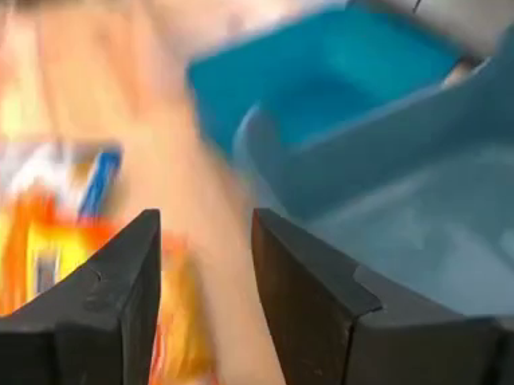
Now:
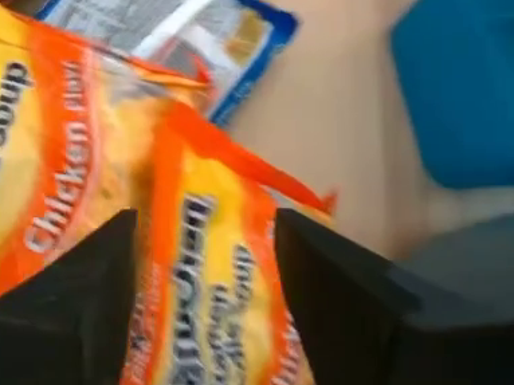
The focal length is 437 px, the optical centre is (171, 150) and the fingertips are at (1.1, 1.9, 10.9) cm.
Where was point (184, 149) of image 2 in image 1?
[28, 222]
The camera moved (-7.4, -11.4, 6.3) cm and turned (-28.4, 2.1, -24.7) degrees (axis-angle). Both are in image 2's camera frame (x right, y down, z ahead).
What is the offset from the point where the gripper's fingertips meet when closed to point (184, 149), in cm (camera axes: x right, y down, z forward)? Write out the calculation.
Same point in image 1: (28, 222)
Lens distortion: small
Without the rotation = (28, 222) rotated by (28.4, -2.1, 24.7) degrees = (29, -74)
Parallax in y = -74 - 149 = -223 px
Pixels from centre = -74 - 150 = -224 px
Depth = (focal length * move down - pixels from centre * move ahead) / parallax = (437 * (-11.4) - (-224) * 6.3) / (-223) = (-4981.8 - (-1411.2)) / (-223) = -3570.6 / (-223) = 16.0 cm
Right of the camera = (x - centre x) * depth / focal length = (184 - 171) * 16.0 / 437 = 0.5 cm
Down from the camera = (y - centre y) * depth / focal length = (149 - 150) * 16.0 / 437 = 0.0 cm
Offset = (right, down, depth) - fingertips = (0.5, 0.0, 16.0) - (1.1, 1.9, 10.9) = (-0.6, -1.9, 5.1) cm
Would closing now pinch that exact spot? no
